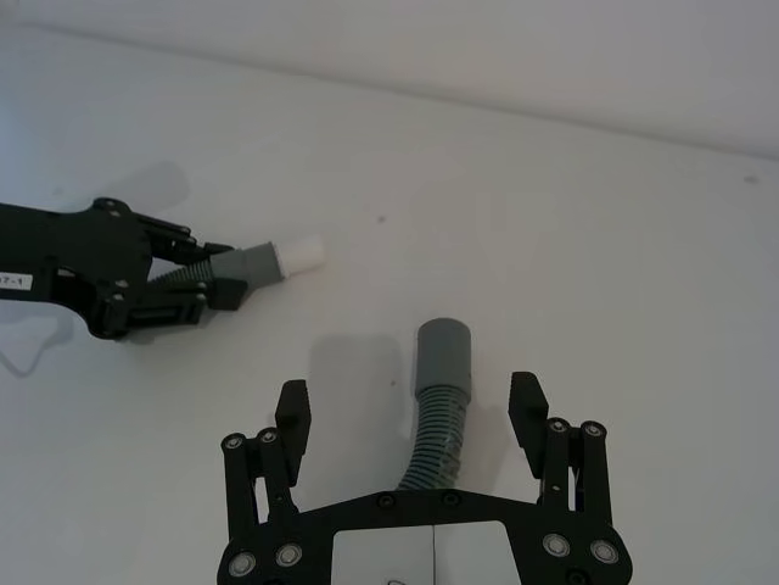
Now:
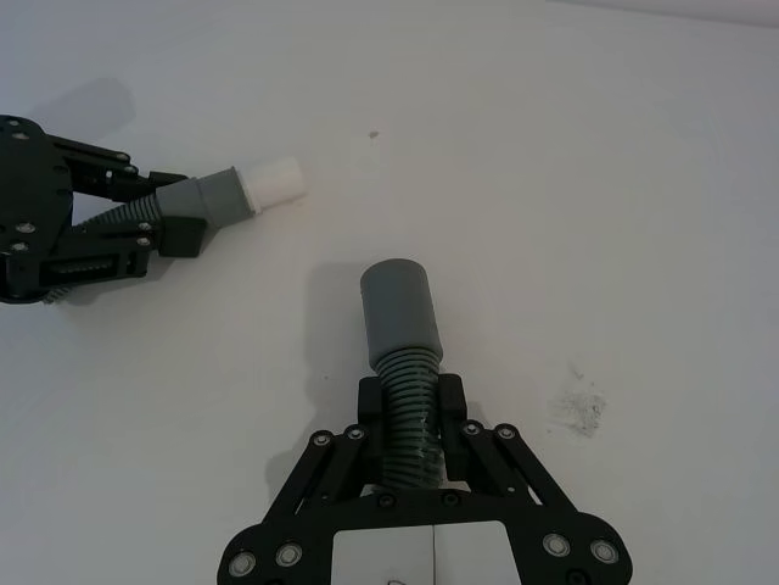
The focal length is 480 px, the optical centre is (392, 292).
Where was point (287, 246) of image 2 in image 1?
[308, 305]
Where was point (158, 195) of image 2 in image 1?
[212, 261]
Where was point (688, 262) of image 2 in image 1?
[623, 329]
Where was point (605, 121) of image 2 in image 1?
[566, 215]
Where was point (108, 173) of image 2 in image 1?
[173, 242]
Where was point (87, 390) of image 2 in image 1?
[144, 412]
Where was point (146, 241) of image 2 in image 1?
[203, 297]
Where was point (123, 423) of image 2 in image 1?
[172, 439]
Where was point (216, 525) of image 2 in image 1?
hidden
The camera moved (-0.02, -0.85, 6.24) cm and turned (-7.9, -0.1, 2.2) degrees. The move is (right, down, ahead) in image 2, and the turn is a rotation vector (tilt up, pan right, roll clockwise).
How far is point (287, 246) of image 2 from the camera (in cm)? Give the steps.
In image 1: (308, 305)
Lens distortion: small
Corrected for the turn = (308, 305) rotated by (7.9, 0.1, -2.2) degrees = (308, 242)
Parallax in x = 308 - 287 = 21 px
Pixels from centre = 308 - 392 = -84 px
Depth = (focal length * move right - pixels from centre * move ahead) / parallax = (480 * (-0.02) - (-84) * 6.24) / 21 = (-9.6 - (-524.16)) / 21 = 514.56 / 21 = 24.5 cm
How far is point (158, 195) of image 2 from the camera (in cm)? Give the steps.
In image 1: (212, 261)
Lens distortion: small
Corrected for the turn = (212, 261) rotated by (7.9, 0.1, -2.2) degrees = (207, 201)
Parallax in x = 207 - 158 = 49 px
Pixels from centre = 207 - 392 = -185 px
Depth = (focal length * move right - pixels from centre * move ahead) / parallax = (480 * (-0.02) - (-185) * 6.24) / 49 = (-9.6 - (-1154.4)) / 49 = 1144.8 / 49 = 23.4 cm
